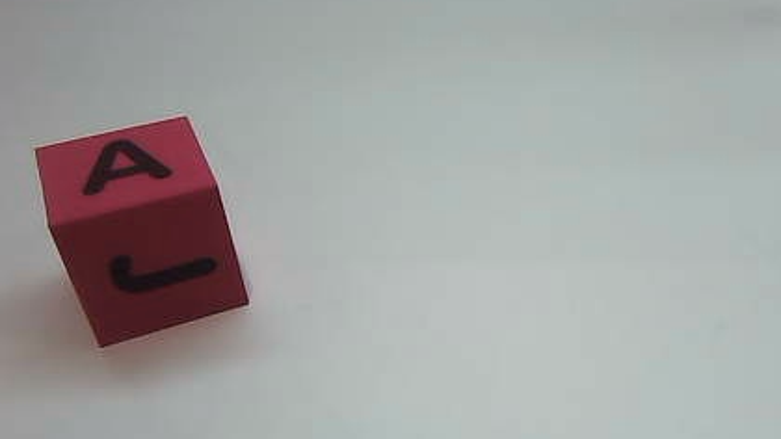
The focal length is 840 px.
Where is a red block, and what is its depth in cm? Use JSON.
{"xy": [132, 205], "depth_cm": 25.9}
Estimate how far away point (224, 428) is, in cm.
25.6
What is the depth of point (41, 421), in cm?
25.9
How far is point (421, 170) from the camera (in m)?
0.369
